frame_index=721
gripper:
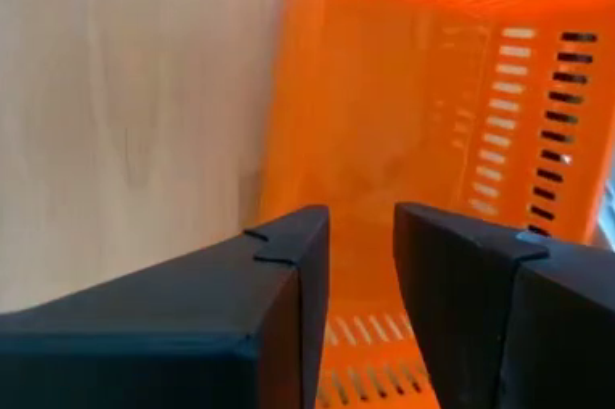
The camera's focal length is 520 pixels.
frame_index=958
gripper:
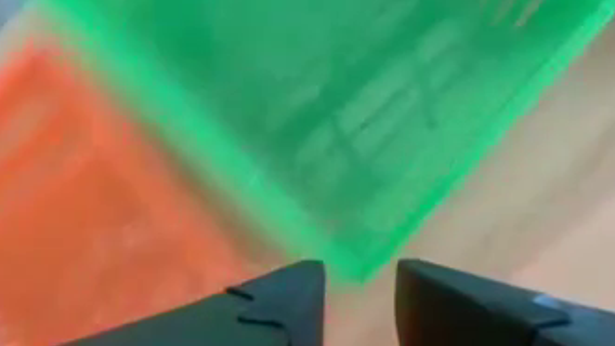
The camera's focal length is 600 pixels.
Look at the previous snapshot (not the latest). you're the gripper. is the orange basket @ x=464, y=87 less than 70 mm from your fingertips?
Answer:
No.
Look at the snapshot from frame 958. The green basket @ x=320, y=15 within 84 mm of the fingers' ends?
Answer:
No.
